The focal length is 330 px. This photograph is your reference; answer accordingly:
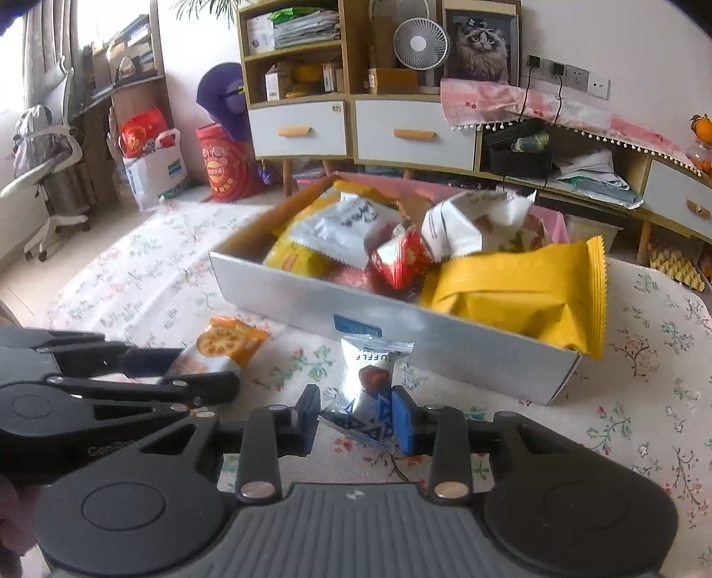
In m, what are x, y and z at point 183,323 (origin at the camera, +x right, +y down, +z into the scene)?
(-0.144, 0.007, 0.248)

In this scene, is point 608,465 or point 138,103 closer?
point 608,465

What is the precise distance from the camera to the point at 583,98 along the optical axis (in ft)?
2.450

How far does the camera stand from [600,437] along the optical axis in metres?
0.146

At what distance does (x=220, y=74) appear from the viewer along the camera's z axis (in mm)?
930

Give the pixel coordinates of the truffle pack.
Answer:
(367, 387)

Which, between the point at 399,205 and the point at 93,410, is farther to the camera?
the point at 399,205

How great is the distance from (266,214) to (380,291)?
0.132 meters

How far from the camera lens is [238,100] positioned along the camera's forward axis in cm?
97.5

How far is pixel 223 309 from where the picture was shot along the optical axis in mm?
257

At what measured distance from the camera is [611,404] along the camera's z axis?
16.1cm

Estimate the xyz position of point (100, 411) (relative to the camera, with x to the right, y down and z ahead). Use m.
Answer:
(-0.093, 0.035, 0.089)

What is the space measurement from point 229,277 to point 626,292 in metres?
0.356

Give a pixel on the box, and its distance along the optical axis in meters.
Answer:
(445, 347), 0.176 meters

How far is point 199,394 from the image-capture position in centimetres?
14.5

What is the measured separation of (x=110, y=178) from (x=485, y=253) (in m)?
2.224

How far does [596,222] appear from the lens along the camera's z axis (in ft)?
2.664

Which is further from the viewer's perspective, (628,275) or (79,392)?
(628,275)

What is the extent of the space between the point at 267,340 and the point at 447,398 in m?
0.126
